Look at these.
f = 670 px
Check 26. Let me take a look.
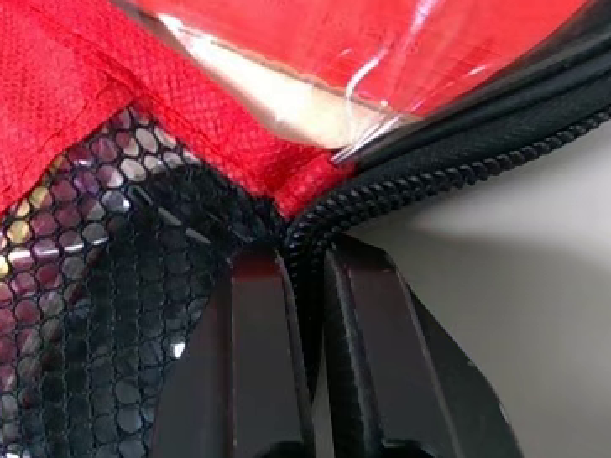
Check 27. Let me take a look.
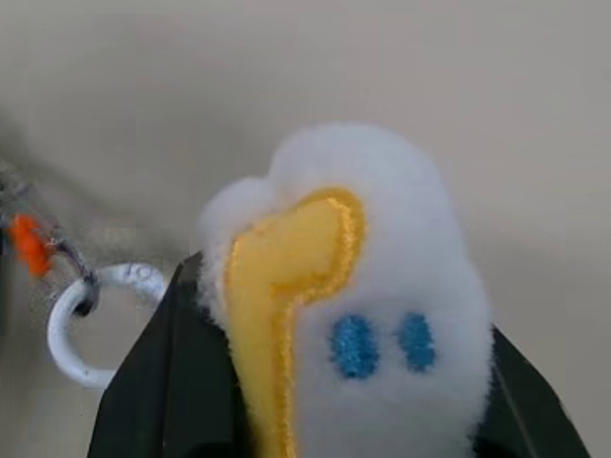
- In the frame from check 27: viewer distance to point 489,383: 3 inches
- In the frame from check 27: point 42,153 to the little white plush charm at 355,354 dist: 3 inches
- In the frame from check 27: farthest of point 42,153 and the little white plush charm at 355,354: point 42,153
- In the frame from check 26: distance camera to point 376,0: 4 inches
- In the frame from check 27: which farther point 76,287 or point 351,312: point 76,287
